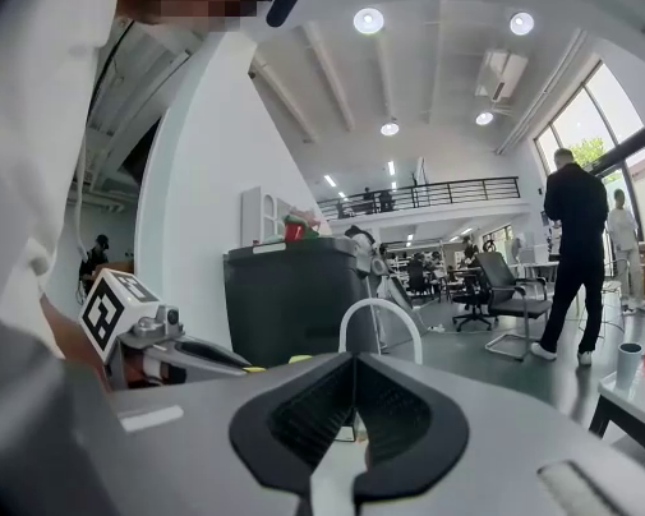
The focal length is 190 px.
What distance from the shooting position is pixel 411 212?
514.5 centimetres

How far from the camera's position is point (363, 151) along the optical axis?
540.0 centimetres

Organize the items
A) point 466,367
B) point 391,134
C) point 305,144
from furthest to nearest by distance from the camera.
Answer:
point 305,144 > point 391,134 > point 466,367

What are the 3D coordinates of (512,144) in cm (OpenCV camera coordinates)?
(549.6, -347.7, 351.0)

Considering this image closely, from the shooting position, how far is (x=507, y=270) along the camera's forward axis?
1374mm

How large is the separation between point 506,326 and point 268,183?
342.9 cm

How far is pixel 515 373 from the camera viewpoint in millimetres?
871

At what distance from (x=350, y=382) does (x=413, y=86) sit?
5728 mm

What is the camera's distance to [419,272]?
15.164 feet

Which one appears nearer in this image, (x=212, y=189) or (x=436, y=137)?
(x=212, y=189)

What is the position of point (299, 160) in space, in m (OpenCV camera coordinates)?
(-0.826, -3.200, 6.009)

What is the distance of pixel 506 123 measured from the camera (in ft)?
10.56

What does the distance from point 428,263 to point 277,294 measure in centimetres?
503.8

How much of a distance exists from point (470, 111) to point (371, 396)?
6.66m

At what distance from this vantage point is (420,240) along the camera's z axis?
5.75 metres

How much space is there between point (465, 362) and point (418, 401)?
1.96m

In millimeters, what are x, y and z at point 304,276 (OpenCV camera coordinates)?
(-62, 64, 668)

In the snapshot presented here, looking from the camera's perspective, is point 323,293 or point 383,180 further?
point 383,180

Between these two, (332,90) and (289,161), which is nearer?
(289,161)

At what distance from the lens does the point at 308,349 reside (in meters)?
0.65

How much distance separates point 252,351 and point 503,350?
2.08 metres

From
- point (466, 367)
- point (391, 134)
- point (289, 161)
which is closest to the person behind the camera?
point (466, 367)

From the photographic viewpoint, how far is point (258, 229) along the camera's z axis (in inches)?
74.36
